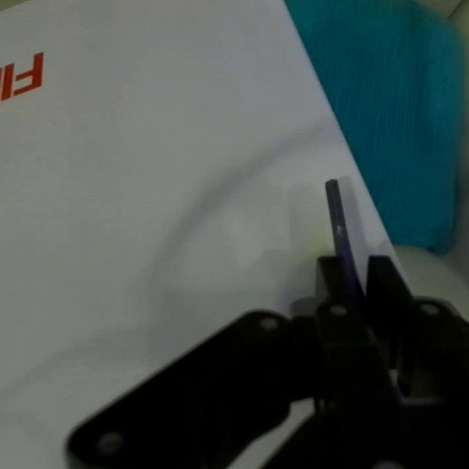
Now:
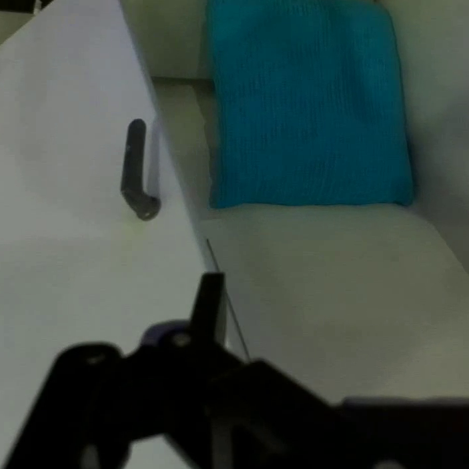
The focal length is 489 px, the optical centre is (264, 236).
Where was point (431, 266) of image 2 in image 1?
hidden
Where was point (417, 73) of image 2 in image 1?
out of view
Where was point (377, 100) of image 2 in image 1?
[437, 130]
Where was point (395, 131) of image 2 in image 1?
[447, 168]
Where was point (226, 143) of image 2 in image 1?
hidden
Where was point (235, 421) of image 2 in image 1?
on the gripper
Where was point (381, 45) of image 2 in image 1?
[452, 71]
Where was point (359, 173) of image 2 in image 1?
[403, 208]
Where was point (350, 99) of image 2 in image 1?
[411, 123]
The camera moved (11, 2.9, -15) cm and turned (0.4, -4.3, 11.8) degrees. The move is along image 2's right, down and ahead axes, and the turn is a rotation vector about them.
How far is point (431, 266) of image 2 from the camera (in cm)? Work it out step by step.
Same point in image 1: hidden, so can't triangulate
Depth by eye ≈ 103.2 cm
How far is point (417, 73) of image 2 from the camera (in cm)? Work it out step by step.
Same point in image 1: out of view, so can't triangulate
Depth by eye ≈ 113.5 cm
